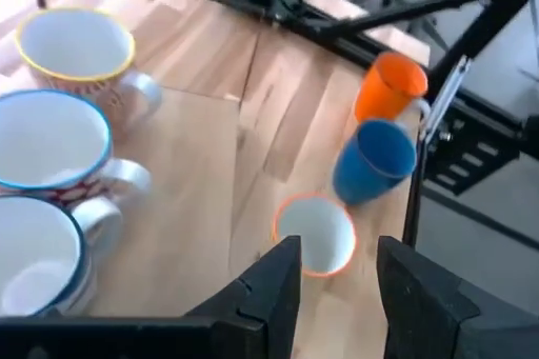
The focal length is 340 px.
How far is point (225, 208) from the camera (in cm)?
37.2
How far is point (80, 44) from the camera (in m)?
0.29
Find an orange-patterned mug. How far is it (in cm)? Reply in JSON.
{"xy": [75, 45], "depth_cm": 28.6}
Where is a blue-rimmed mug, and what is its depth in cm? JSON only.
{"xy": [33, 262], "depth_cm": 20.7}
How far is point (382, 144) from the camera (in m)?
0.46
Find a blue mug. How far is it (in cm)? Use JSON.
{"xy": [386, 152], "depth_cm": 45.7}
